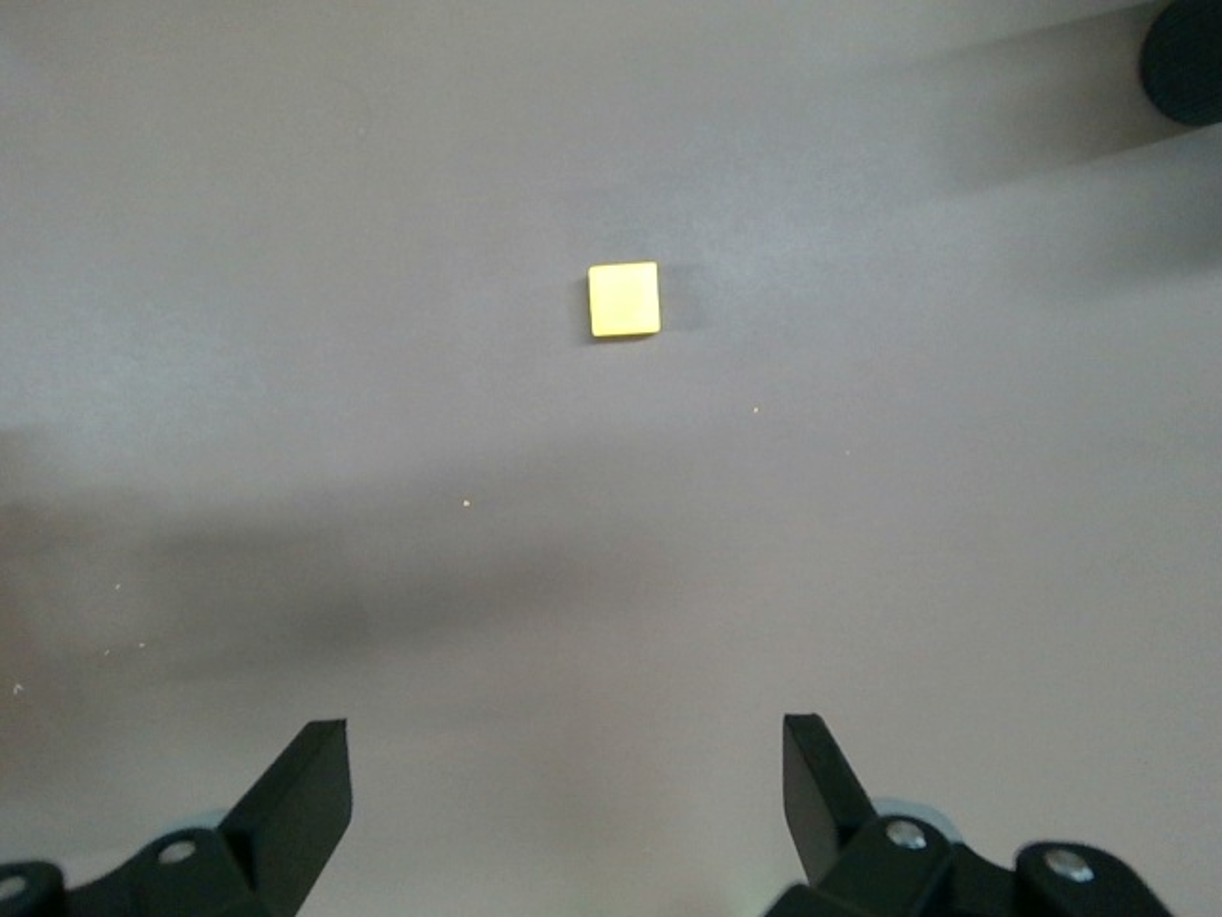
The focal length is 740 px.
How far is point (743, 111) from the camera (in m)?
0.56
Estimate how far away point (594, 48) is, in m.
0.55
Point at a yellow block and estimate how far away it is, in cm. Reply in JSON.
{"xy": [625, 306], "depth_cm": 53.8}
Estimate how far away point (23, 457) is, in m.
0.61
